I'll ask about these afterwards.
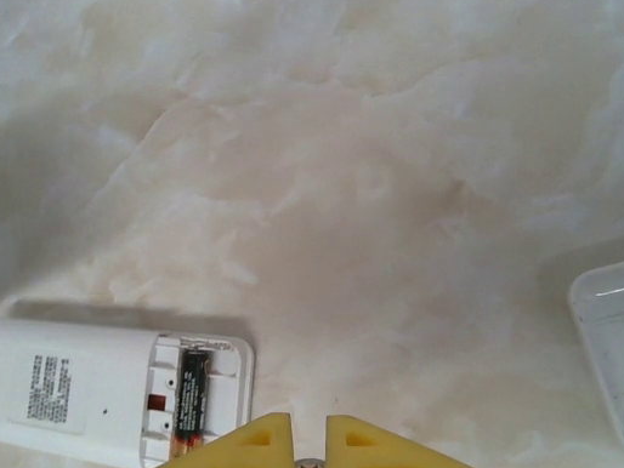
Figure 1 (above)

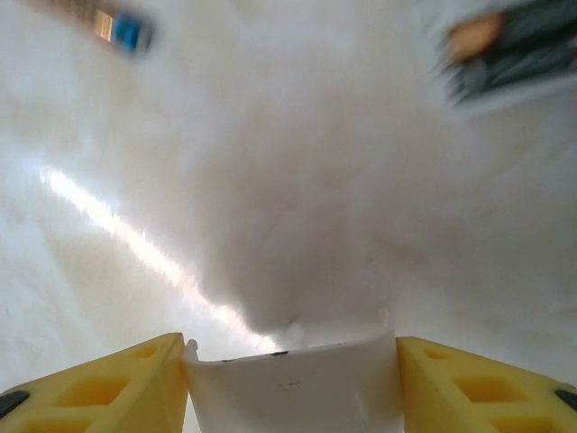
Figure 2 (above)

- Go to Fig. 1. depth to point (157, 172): 21.6 centimeters.
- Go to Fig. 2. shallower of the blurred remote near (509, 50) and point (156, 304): The blurred remote near (509, 50).
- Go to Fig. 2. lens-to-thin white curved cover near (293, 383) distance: 8.2 centimeters.
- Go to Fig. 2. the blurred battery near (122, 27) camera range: 10.5 centimeters.
